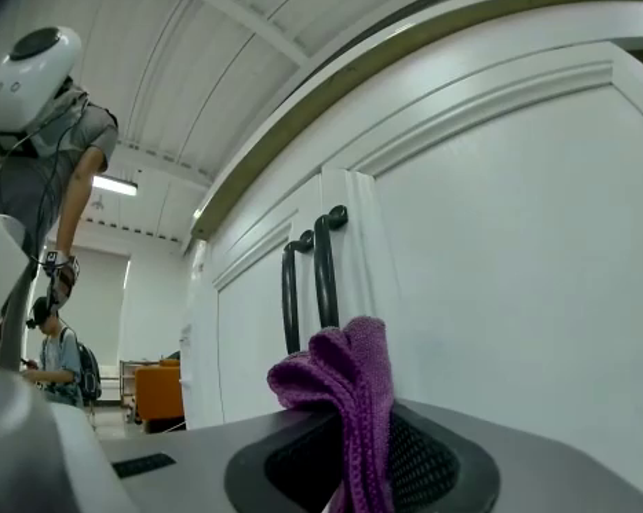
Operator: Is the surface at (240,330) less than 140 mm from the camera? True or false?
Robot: False
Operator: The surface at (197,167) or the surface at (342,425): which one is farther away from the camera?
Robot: The surface at (197,167)
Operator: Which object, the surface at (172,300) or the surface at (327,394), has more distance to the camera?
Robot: The surface at (172,300)
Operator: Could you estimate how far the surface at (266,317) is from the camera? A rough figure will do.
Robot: About 202 mm
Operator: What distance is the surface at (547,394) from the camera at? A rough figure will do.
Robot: About 41 mm
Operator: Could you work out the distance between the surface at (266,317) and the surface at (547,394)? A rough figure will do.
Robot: About 217 mm
